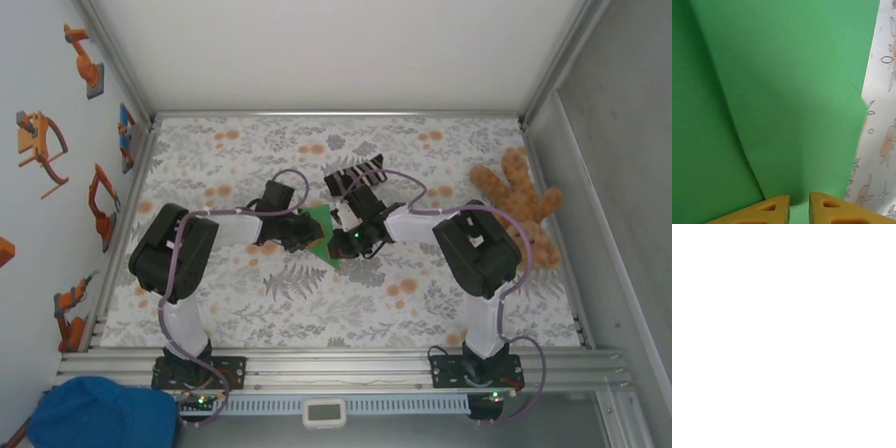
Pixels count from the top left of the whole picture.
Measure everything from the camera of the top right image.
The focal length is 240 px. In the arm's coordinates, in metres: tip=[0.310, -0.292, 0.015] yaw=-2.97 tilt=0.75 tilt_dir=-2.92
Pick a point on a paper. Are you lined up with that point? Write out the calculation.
Paper: at (723, 91)
Where the gripper would land if lowered vertically: (793, 201)
Error right in the image ≈ -0.022 m
Error up in the image ≈ 0.050 m
Image right, in the arm's axes = (cos(yaw), sin(yaw)) = (cos(-2.97), sin(-2.97)) = (-0.985, -0.171)
Image up, in the arm's axes = (-sin(yaw), cos(yaw)) = (0.171, -0.985)
Move = error right × image right + error up × image up = -0.022 × (-0.985, -0.171) + 0.050 × (0.171, -0.985) = (0.030, -0.045) m
Target = tip + move = (0.310, -0.292) + (0.030, -0.045) = (0.340, -0.337) m
Distance to move = √(0.030² + (-0.045)²) = 0.054 m
Lined up (within 0.02 m)? 0.054 ≥ 0.02, so no
